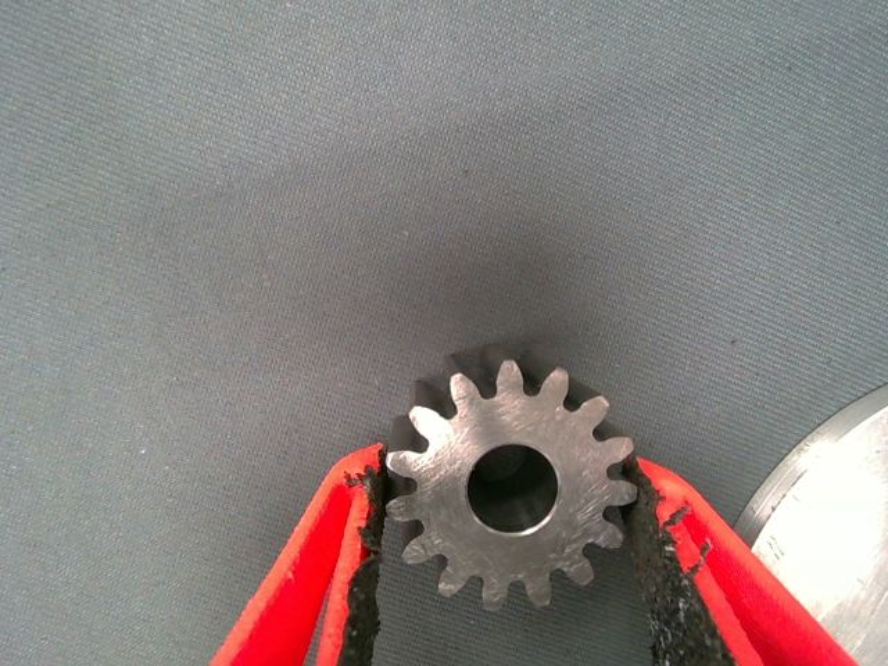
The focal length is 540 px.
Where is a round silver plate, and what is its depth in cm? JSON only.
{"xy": [815, 521], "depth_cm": 11.4}
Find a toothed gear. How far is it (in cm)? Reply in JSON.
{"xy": [537, 422], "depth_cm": 8.5}
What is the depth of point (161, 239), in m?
0.11
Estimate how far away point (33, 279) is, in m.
0.10
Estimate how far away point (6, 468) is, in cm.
10.9
